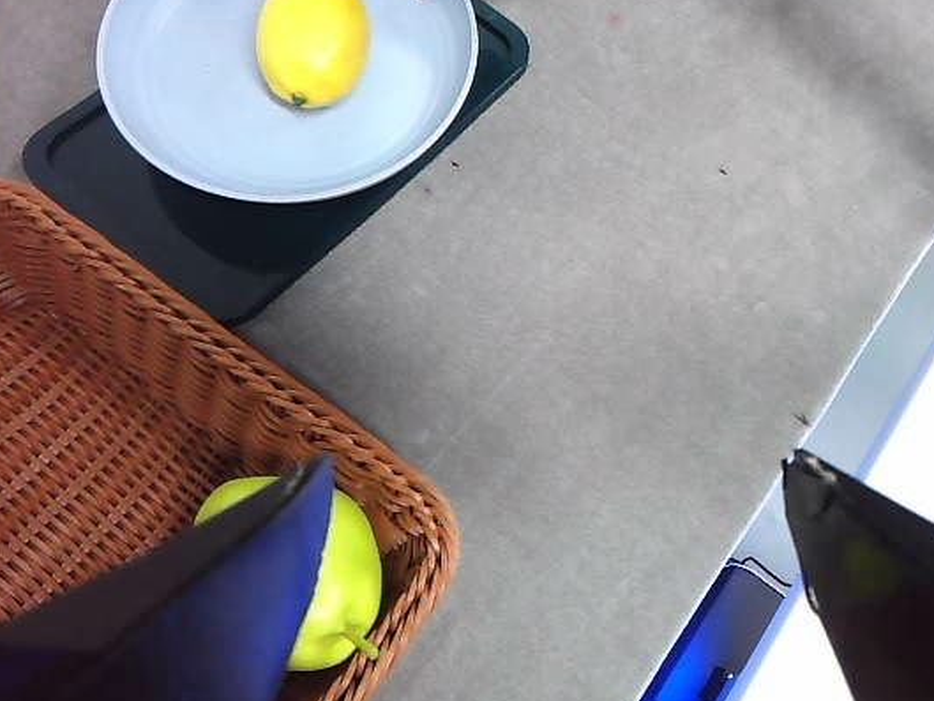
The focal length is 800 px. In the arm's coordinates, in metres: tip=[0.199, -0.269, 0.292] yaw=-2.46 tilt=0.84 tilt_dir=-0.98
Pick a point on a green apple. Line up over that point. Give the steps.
Green apple: at (357, 571)
Spot straight below the gripper: (506, 656)
Offset right in the image ~ -0.060 m
Offset up in the image ~ 0.024 m
Image right, in the arm's axes = (cos(yaw), sin(yaw)) = (cos(-2.46), sin(-2.46)) = (-0.777, -0.630)
Image up, in the arm's axes = (-sin(yaw), cos(yaw)) = (0.630, -0.777)
Move = offset right * image right + offset up * image up = -0.060 * (-0.777, -0.630) + 0.024 * (0.630, -0.777) = (0.062, 0.019) m
Target = tip + move = (0.199, -0.269) + (0.062, 0.019) = (0.261, -0.250) m
Distance to move = sqrt(0.062**2 + 0.019**2) = 0.065 m
Lined up to begin with (within 0.02 m)? 0.065 >= 0.02, so no
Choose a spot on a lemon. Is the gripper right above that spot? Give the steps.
Lemon: at (315, 36)
Spot straight below the gripper: (506, 656)
Offset right in the image ~ -0.112 m
Offset up in the image ~ 0.301 m
Image right, in the arm's axes = (cos(yaw), sin(yaw)) = (cos(-2.46), sin(-2.46)) = (-0.777, -0.630)
Image up, in the arm's axes = (-sin(yaw), cos(yaw)) = (0.630, -0.777)
Move = offset right * image right + offset up * image up = -0.112 * (-0.777, -0.630) + 0.301 * (0.630, -0.777) = (0.277, -0.163) m
Target = tip + move = (0.199, -0.269) + (0.277, -0.163) = (0.476, -0.432) m
Distance to move = sqrt(0.277**2 + (-0.163)**2) = 0.321 m
Lined up (within 0.02 m)? 0.321 >= 0.02, so no
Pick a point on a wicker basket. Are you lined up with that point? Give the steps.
Wicker basket: at (90, 405)
Spot straight below the gripper: (506, 656)
Offset right in the image ~ -0.201 m
Offset up in the image ~ 0.109 m
Image right, in the arm's axes = (cos(yaw), sin(yaw)) = (cos(-2.46), sin(-2.46)) = (-0.777, -0.630)
Image up, in the arm's axes = (-sin(yaw), cos(yaw)) = (0.630, -0.777)
Move = offset right * image right + offset up * image up = -0.201 * (-0.777, -0.630) + 0.109 * (0.630, -0.777) = (0.225, 0.042) m
Target = tip + move = (0.199, -0.269) + (0.225, 0.042) = (0.424, -0.227) m
Distance to move = sqrt(0.225**2 + 0.042**2) = 0.229 m
Lined up (within 0.02 m)? 0.229 >= 0.02, so no
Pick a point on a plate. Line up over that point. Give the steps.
Plate: at (198, 140)
Spot straight below the gripper: (506, 656)
Offset right in the image ~ -0.177 m
Offset up in the image ~ 0.262 m
Image right, in the arm's axes = (cos(yaw), sin(yaw)) = (cos(-2.46), sin(-2.46)) = (-0.777, -0.630)
Image up, in the arm's axes = (-sin(yaw), cos(yaw)) = (0.630, -0.777)
Move = offset right * image right + offset up * image up = -0.177 * (-0.777, -0.630) + 0.262 * (0.630, -0.777) = (0.303, -0.092) m
Target = tip + move = (0.199, -0.269) + (0.303, -0.092) = (0.502, -0.361) m
Distance to move = sqrt(0.303**2 + (-0.092)**2) = 0.317 m
Lined up to begin with (within 0.02 m)? 0.317 >= 0.02, so no
